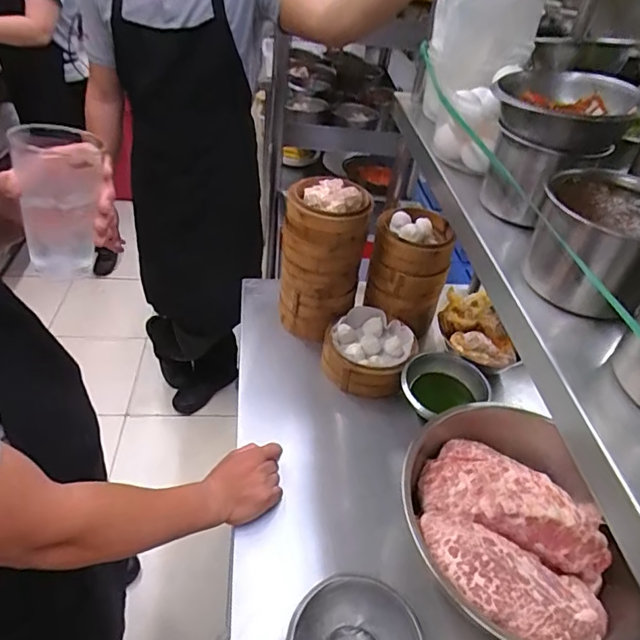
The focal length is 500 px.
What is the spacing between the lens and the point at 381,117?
1.700 metres

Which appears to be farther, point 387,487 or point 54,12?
point 54,12

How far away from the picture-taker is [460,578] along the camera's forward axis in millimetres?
567

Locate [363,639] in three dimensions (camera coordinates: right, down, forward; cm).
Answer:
(5.2, 38.2, 60.0)

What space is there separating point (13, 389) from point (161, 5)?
907 mm

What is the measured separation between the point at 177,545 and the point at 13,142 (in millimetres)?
1290

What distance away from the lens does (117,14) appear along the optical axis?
1.120 metres

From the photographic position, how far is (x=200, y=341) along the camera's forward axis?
172.2 centimetres

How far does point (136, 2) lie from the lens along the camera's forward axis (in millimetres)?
1100

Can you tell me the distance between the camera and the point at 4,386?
0.592m

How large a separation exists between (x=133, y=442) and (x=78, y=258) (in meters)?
1.480

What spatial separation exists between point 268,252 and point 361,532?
1.160 m

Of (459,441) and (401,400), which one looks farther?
(401,400)

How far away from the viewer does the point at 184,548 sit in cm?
146.1

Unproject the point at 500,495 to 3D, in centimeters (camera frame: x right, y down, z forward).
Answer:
(22.7, 22.1, 63.2)

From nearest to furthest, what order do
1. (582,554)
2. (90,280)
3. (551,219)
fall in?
(551,219) → (582,554) → (90,280)

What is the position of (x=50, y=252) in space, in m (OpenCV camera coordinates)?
(-0.288, -0.073, 0.538)

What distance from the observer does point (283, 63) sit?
200.9 centimetres

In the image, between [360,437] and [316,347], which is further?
[316,347]

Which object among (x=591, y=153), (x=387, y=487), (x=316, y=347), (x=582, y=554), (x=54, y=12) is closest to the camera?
(x=591, y=153)

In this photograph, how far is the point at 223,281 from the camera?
1.837m

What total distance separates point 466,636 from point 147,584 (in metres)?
1.053

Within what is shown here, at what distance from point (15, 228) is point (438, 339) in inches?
30.66
